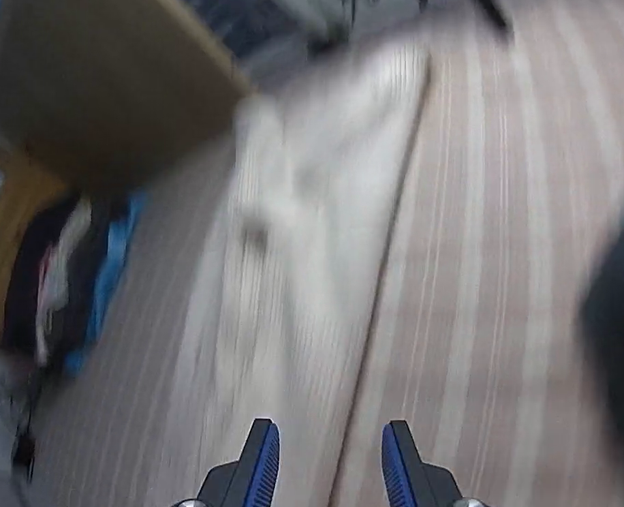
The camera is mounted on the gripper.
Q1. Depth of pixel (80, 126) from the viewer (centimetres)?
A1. roughly 63.5 centimetres

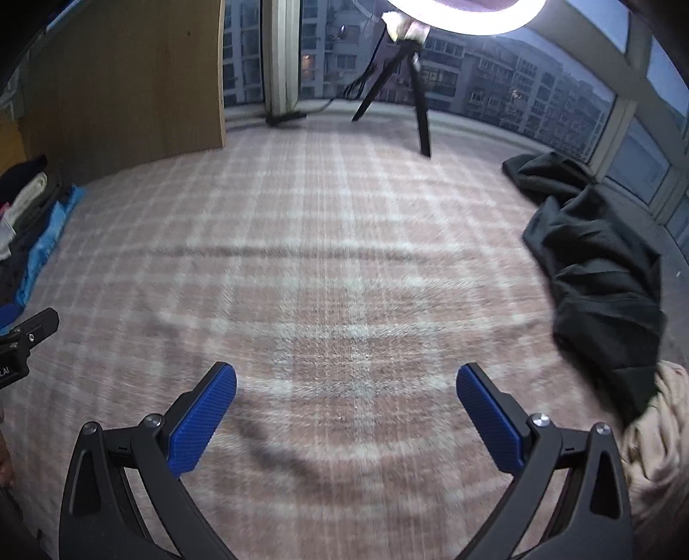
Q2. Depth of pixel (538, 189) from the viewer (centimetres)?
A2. roughly 27.5 centimetres

